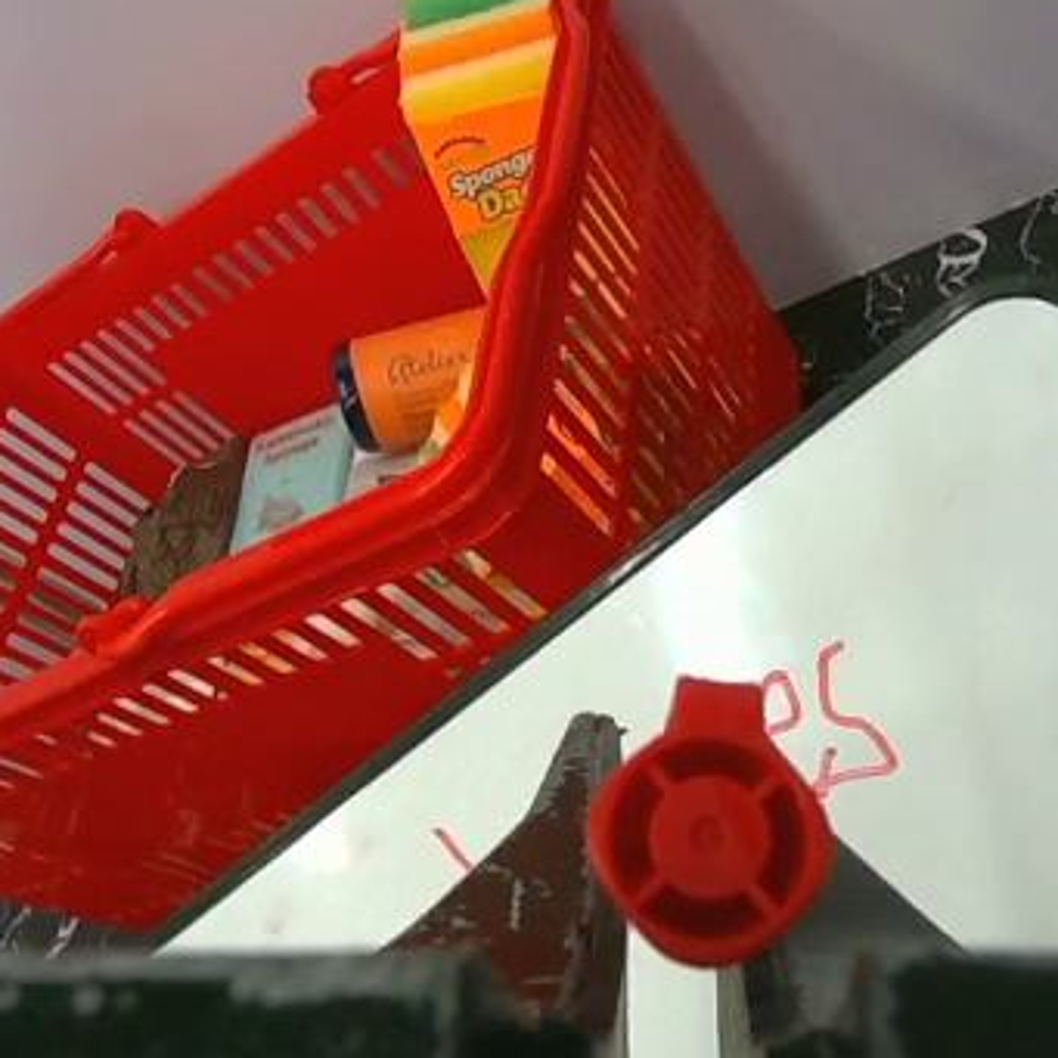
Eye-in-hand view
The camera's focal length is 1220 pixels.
the red marker at (712,842), width Answer: 1.5 cm
Let me know the depth of the red marker at (712,842). Answer: 8.1 cm
